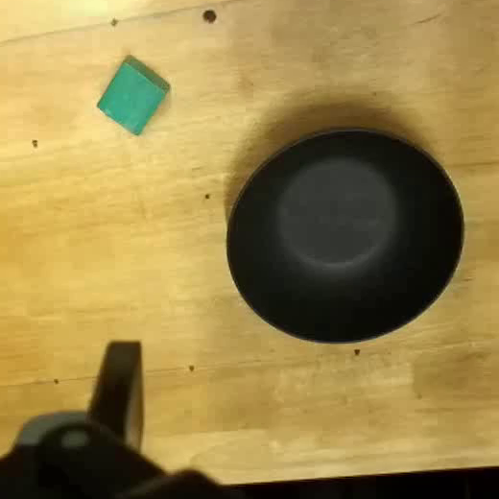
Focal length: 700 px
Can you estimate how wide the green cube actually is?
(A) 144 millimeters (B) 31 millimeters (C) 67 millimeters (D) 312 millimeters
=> B
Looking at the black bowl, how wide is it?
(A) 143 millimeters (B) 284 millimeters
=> A
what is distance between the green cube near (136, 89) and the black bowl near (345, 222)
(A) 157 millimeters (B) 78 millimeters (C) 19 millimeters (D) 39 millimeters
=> A
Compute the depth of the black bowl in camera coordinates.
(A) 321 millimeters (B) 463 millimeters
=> B
